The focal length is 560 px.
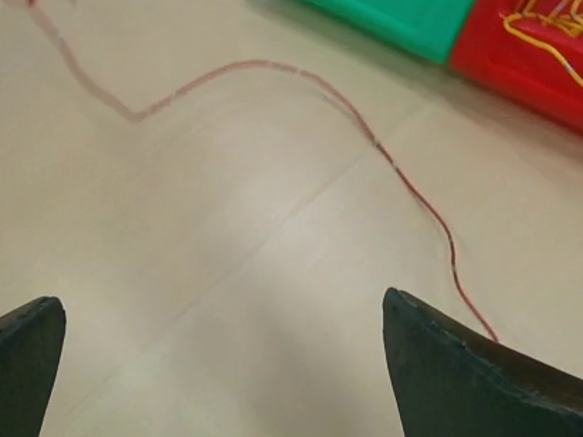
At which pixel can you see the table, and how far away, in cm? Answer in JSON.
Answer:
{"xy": [212, 258], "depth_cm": 26.1}

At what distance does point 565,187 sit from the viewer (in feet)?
0.825

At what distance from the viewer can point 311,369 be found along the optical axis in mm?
241

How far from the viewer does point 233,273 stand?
258 mm

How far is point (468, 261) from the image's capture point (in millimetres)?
247

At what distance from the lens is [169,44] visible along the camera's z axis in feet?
0.985

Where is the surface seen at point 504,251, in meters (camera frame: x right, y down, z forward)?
(0.090, 0.014, 0.246)

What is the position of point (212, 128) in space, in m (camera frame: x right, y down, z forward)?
(-0.040, -0.045, 0.282)

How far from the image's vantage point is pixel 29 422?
11.7cm

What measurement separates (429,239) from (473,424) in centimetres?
16.2

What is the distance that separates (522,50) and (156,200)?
0.172m

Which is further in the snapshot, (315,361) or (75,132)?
(75,132)

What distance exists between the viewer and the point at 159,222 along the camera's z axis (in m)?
0.270

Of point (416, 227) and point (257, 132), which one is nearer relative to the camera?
point (416, 227)

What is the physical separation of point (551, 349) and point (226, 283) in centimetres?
13.8

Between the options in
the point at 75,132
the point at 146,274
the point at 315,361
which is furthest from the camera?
the point at 75,132

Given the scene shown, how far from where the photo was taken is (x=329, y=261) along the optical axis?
0.834 feet

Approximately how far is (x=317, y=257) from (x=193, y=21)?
14.8 cm
